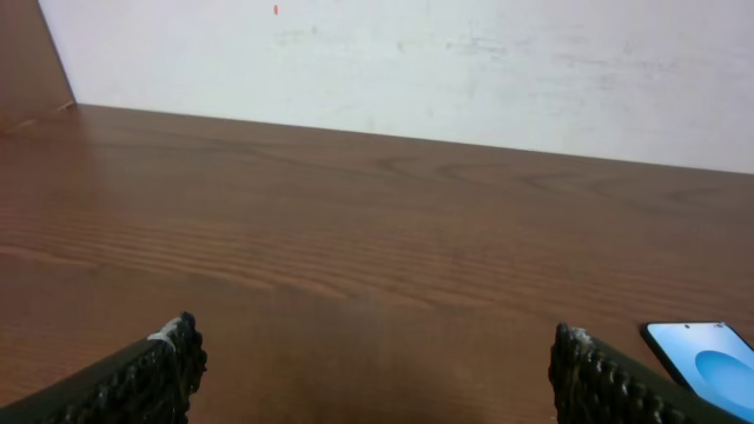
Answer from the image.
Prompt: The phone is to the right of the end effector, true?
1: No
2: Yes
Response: 2: Yes

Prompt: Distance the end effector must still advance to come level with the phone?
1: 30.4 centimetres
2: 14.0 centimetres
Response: 2: 14.0 centimetres

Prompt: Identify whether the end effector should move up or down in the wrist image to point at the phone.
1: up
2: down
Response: 2: down

